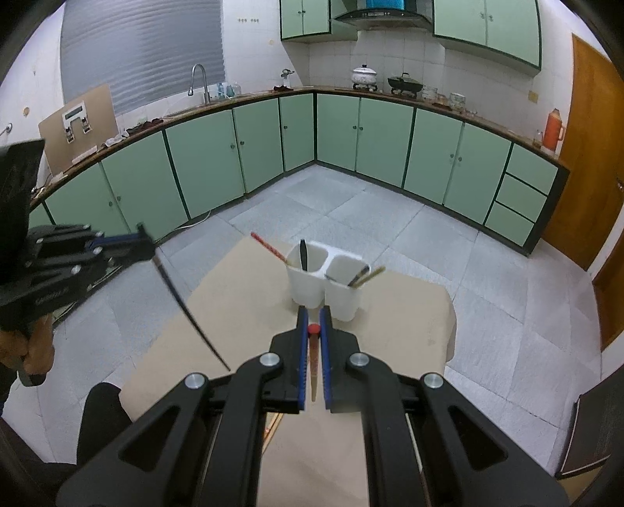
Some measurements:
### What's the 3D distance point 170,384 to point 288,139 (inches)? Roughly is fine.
80 inches.

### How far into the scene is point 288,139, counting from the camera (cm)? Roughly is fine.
193 centimetres.

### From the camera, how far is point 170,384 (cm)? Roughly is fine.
37 centimetres.

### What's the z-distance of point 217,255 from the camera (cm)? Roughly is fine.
140 centimetres.

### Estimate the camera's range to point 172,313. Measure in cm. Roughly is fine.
108 centimetres.

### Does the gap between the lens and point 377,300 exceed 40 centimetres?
Yes.

